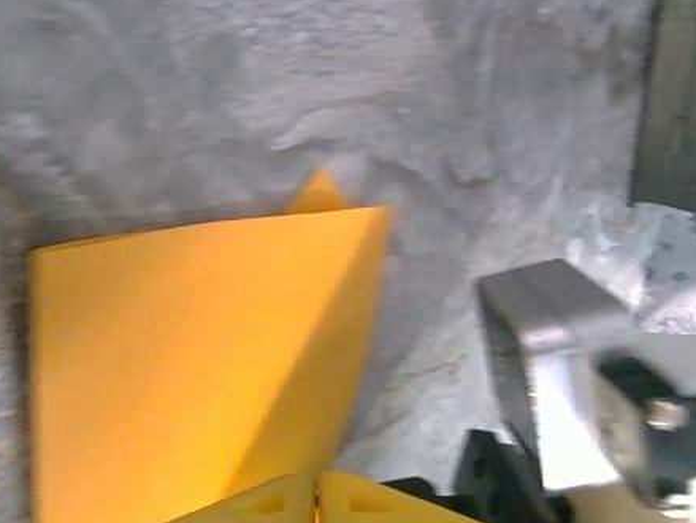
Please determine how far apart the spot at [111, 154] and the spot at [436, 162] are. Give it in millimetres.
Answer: 117
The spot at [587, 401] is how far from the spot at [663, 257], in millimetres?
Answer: 590
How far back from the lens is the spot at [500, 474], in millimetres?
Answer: 177
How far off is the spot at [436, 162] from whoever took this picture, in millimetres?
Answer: 199
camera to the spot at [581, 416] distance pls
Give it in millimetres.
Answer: 128
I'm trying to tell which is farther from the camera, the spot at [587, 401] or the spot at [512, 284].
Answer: spot at [512, 284]
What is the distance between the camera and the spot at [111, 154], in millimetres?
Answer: 104
